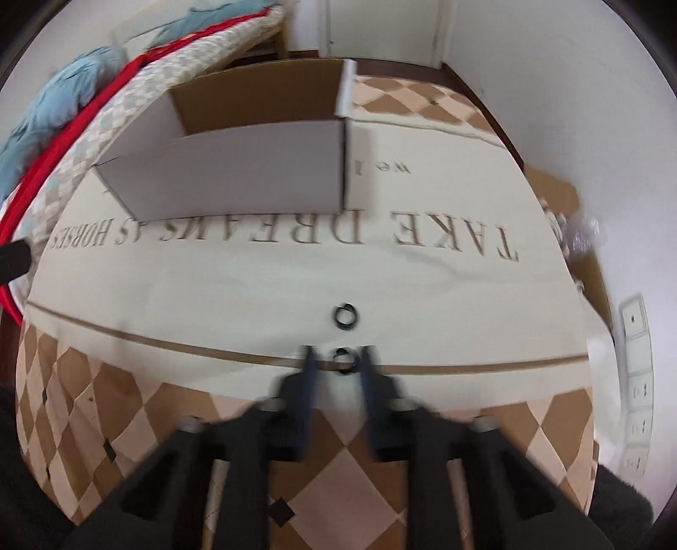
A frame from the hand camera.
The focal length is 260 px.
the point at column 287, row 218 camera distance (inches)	6.5
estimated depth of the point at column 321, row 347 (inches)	5.2
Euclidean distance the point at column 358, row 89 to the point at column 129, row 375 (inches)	14.3
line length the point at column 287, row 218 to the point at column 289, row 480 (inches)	6.1
